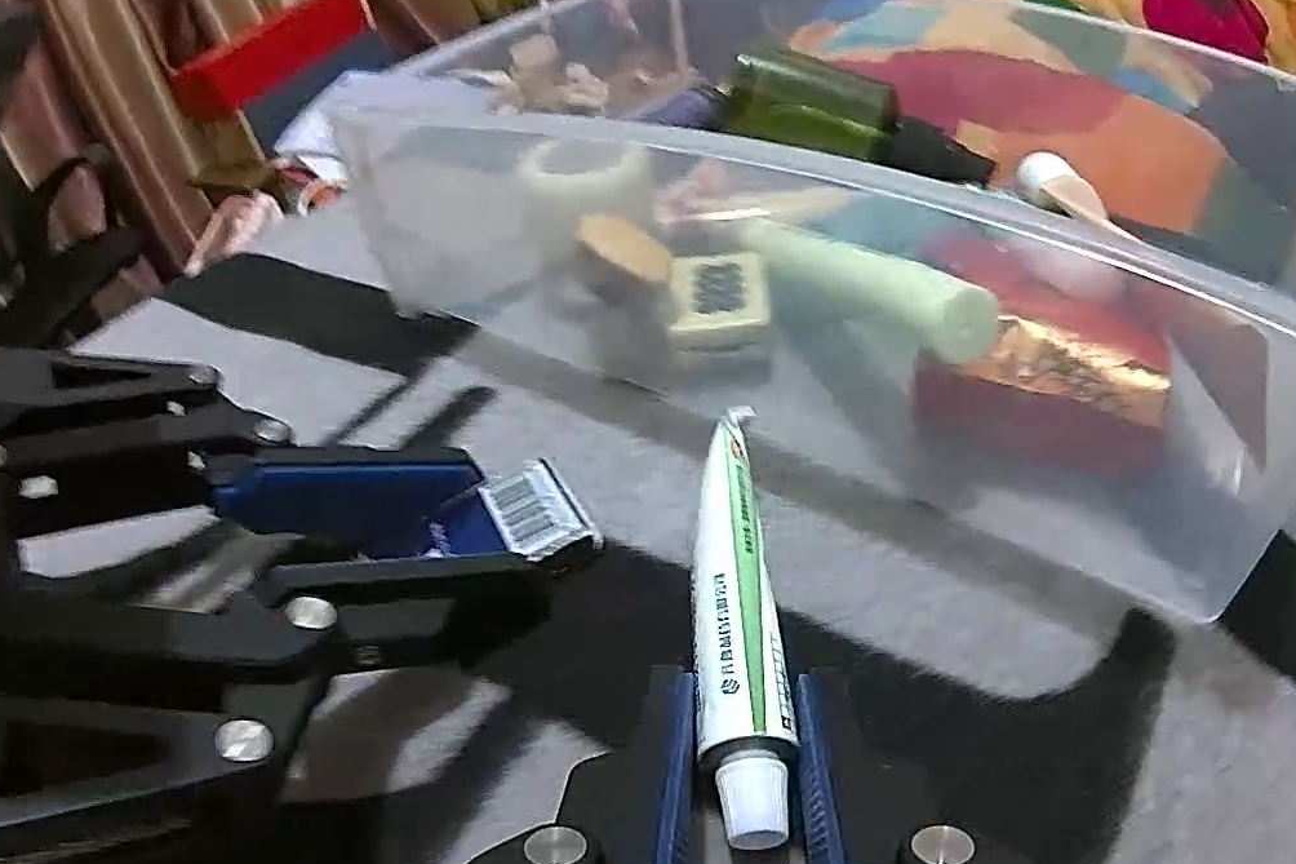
the toothpaste tube located at (739, 658) depth (from camera) = 12 centimetres
